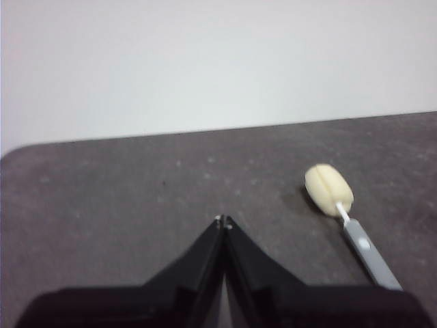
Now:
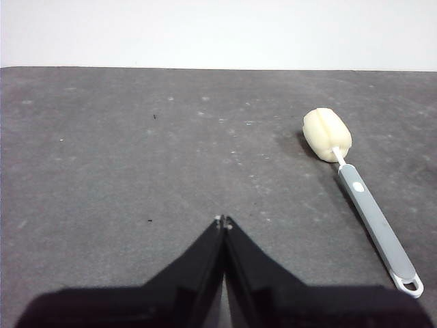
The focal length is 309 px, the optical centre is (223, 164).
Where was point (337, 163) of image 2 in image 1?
[342, 219]
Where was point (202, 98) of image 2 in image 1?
[208, 160]
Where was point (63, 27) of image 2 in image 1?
[77, 106]
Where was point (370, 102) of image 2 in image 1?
[369, 150]
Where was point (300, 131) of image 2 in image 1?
[303, 187]
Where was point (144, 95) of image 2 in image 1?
[153, 162]
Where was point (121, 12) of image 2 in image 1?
[130, 89]
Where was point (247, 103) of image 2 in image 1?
[251, 162]
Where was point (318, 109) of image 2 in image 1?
[317, 166]
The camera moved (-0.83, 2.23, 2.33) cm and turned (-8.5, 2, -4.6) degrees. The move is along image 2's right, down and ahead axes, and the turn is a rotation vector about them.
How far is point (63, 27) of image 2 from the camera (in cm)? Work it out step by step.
In image 1: (77, 106)
Lens distortion: small
Corrected for the turn = (77, 106) rotated by (8.5, -2, 4.6) degrees = (64, 42)
Shift in y = 42 - 27 = 15 px
Pixels from centre = 42 - 164 = -122 px
Depth = (focal length · move down - pixels from centre · move ahead) / shift = (309 · 2.23 - (-122) · 2.33) / 15 = (689.07 - (-284.26)) / 15 = 973.33 / 15 = 64.9 cm
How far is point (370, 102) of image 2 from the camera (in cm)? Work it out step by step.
In image 1: (369, 150)
Lens distortion: small
Corrected for the turn = (369, 150) rotated by (8.5, -2, 4.6) degrees = (361, 115)
Shift in y = 115 - 102 = 13 px
Pixels from centre = 115 - 164 = -49 px
Depth = (focal length · move down - pixels from centre · move ahead) / shift = (309 · 2.23 - (-49) · 2.33) / 13 = (689.07 - (-114.17)) / 13 = 803.24 / 13 = 61.8 cm
